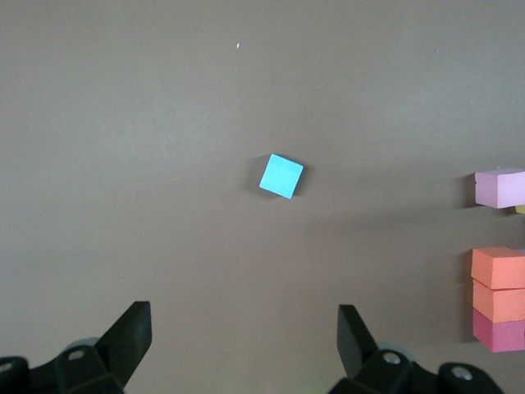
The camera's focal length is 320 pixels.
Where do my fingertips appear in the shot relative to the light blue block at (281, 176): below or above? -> Below.
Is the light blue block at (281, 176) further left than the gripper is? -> No.
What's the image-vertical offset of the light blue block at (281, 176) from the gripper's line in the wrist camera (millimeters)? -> Up: 70 millimeters.
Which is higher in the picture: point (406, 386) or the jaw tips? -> The jaw tips.
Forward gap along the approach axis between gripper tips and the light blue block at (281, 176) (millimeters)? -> About 392 millimeters.
